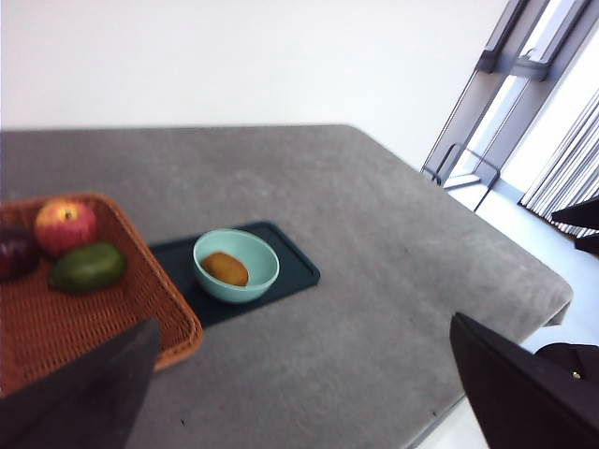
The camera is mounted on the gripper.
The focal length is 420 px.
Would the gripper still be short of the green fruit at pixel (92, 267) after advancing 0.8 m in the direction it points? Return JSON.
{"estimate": false}
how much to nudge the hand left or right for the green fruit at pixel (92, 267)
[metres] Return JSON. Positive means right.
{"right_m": -0.249}
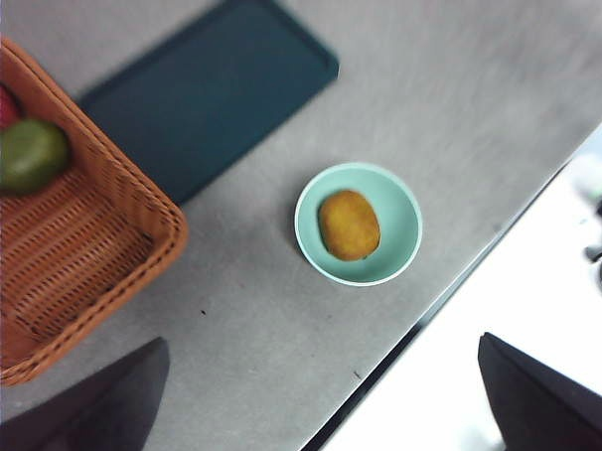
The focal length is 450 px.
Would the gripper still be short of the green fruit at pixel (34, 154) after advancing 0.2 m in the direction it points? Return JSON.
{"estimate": true}
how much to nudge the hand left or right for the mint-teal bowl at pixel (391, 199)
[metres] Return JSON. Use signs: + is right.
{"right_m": 0.066}
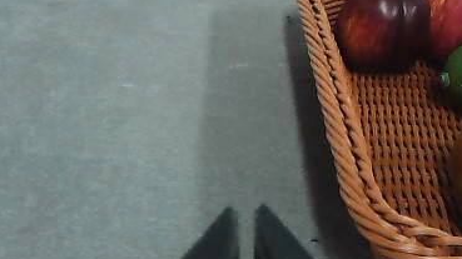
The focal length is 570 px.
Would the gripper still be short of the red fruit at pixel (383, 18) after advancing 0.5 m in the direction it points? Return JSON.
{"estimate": false}
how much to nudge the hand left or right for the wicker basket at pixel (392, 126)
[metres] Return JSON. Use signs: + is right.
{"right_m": 0.088}
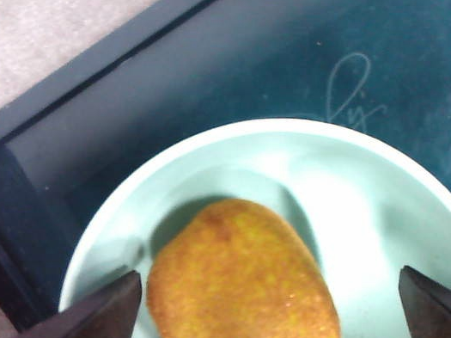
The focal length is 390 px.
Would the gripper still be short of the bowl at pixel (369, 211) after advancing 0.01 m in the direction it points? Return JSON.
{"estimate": true}
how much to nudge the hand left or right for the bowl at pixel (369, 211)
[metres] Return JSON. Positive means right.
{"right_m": 0.035}
